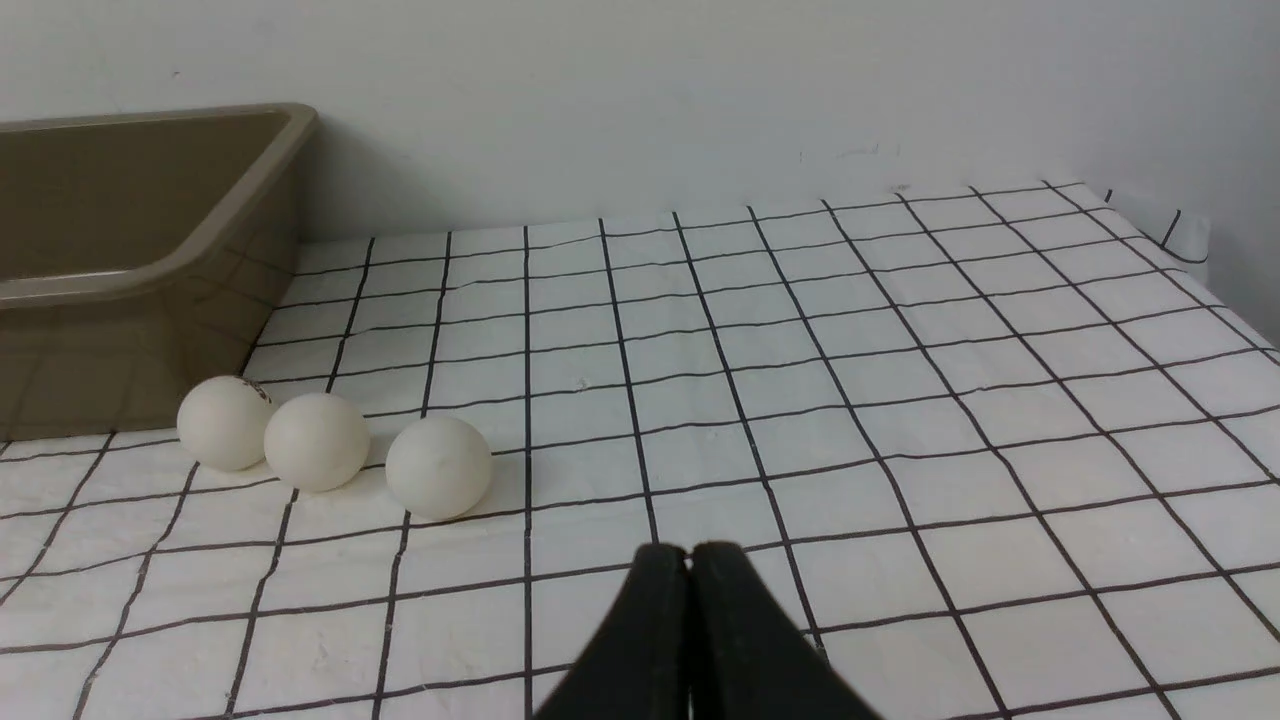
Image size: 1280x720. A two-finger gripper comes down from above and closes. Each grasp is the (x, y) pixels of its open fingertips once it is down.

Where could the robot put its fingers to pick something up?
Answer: [[263, 490], [386, 441]]

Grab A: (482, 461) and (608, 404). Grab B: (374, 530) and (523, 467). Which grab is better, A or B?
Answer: B

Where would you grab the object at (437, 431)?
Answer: [[352, 493], [543, 483]]

